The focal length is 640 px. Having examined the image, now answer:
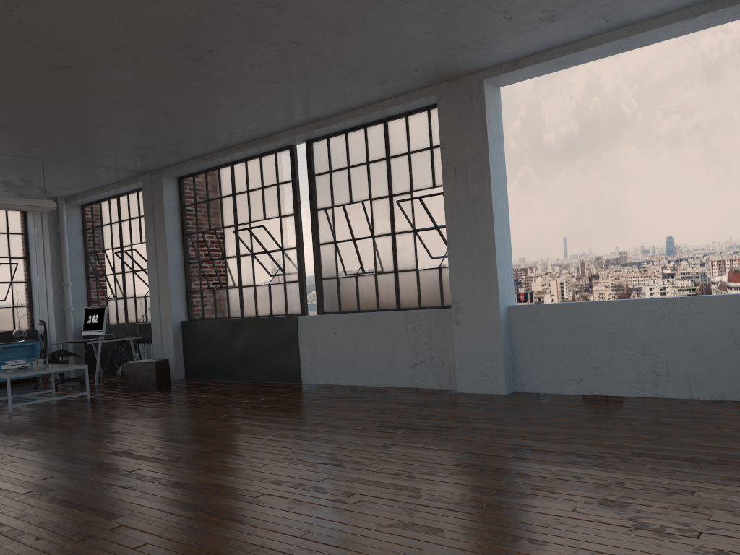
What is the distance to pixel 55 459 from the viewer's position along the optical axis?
4917 mm

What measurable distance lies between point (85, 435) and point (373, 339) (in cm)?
330

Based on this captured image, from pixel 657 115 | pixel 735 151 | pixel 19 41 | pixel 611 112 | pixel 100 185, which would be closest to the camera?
pixel 19 41

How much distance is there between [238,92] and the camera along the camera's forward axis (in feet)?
21.5

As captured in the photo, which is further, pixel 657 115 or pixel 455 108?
pixel 657 115

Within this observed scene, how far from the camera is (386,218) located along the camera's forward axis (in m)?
7.66

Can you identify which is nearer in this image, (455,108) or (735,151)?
(455,108)

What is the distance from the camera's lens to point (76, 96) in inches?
250

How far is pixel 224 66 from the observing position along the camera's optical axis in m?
5.84

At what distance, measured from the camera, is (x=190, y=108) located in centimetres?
697

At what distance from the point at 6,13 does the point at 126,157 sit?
14.9ft

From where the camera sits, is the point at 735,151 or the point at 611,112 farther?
the point at 611,112

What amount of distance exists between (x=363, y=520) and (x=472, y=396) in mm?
3555

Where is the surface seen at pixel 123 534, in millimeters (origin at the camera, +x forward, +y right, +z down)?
(3139, -1206, 1171)

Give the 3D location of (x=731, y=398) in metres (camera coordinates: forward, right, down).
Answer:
(5.34, 3.01, 0.86)

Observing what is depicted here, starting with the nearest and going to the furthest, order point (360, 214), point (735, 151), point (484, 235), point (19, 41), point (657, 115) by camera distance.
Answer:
point (19, 41), point (484, 235), point (360, 214), point (735, 151), point (657, 115)

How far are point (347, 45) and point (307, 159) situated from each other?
115 inches

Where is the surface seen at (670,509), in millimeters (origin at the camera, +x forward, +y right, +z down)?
(2964, 1389, 989)

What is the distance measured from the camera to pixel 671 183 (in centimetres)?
2834

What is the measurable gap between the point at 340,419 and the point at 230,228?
4617mm

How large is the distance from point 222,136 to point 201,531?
6112mm

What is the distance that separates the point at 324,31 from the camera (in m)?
5.23

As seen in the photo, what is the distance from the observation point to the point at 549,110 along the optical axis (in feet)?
111
